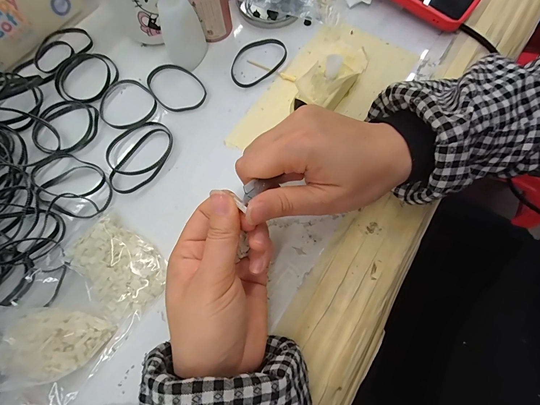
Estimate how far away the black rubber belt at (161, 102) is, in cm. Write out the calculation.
Edge pixels: (148, 88), (205, 88)
Actual span ≈ 6.1 cm
Apparent span = 205 − 148 = 57 px
Focal length ≈ 280 px
Distance = focal length × actual span ÷ apparent span = 280 × 6.1 ÷ 57 = 30.0 cm
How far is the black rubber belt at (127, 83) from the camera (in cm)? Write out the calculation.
Edge pixels: (99, 104), (157, 104)
Actual span ≈ 6.0 cm
Apparent span = 157 − 99 = 58 px
Distance = focal length × actual span ÷ apparent span = 280 × 6.0 ÷ 58 = 29.0 cm
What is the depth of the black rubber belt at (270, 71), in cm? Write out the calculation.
Edge pixels: (231, 77), (284, 44)
Actual span ≈ 6.8 cm
Apparent span = √((284 − 231)² + (77 − 44)²) = 62 px
Distance = focal length × actual span ÷ apparent span = 280 × 6.8 ÷ 62 = 30.7 cm
